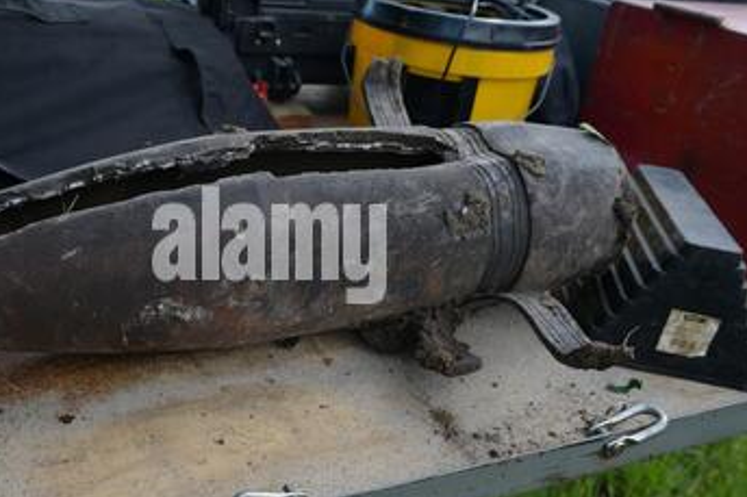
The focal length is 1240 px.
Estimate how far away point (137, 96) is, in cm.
149.9
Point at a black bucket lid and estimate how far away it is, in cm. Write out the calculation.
Pixel: (457, 18)
Edges: (359, 1), (559, 33)
Size in pixels = √((559 - 359)² + (33 - 1)²) = 203 px
Actual size ≈ 24.2 cm
Distance from the camera = focal length · actual size / size in pixels = 1240 · 24.2 / 203 = 147.8 cm
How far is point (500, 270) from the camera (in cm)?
122.9
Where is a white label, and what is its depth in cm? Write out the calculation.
Pixel: (687, 335)
Edges: (656, 346), (719, 326)
Size in pixels = √((719 - 656)² + (346 - 326)²) = 66 px
Actual size ≈ 6.8 cm
Distance from the camera = focal length · actual size / size in pixels = 1240 · 6.8 / 66 = 127.8 cm
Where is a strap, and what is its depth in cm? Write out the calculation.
Pixel: (565, 333)
Edges: (498, 294), (613, 365)
Size in pixels = √((613 - 498)² + (365 - 294)²) = 135 px
Actual size ≈ 12.8 cm
Distance from the camera = focal length · actual size / size in pixels = 1240 · 12.8 / 135 = 117.6 cm
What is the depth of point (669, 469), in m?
1.742
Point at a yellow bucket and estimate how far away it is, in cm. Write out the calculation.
Pixel: (454, 53)
Edges: (350, 37), (552, 64)
Size in pixels = √((552 - 350)² + (64 - 37)²) = 204 px
Actual size ≈ 24.6 cm
Distance from the camera = focal length · actual size / size in pixels = 1240 · 24.6 / 204 = 149.5 cm
